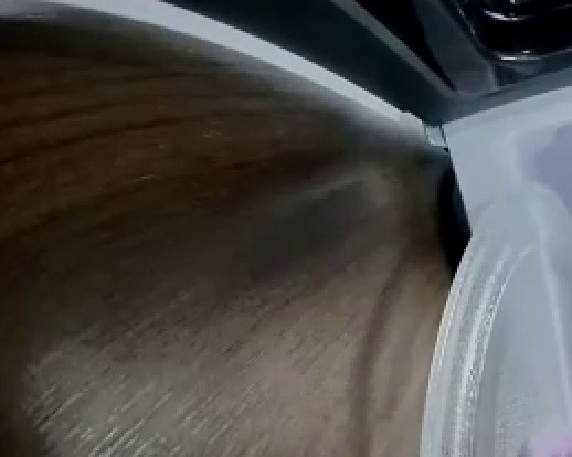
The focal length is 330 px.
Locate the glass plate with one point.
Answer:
(484,343)

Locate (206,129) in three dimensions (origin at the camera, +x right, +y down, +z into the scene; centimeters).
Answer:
(-2.0, -2.4, 9.0)

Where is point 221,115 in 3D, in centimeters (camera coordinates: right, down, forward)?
(-1.7, -2.8, 9.4)

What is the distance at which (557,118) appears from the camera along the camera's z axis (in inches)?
4.85

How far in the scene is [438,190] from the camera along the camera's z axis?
19.1 cm

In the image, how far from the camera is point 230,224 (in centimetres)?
8.8

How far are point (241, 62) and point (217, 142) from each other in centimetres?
2.2

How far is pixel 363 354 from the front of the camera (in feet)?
0.35

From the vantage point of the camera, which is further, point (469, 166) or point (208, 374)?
point (469, 166)

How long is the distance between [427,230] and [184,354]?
137 millimetres

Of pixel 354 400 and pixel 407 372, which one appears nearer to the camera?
pixel 354 400

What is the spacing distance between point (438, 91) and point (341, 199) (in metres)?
0.05

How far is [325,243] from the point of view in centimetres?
11.0

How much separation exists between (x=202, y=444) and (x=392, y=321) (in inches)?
3.32

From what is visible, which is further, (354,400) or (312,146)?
(312,146)

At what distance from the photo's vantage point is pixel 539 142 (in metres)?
0.14

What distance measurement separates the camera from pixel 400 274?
13.7 centimetres

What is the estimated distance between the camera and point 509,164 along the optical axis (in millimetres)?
142
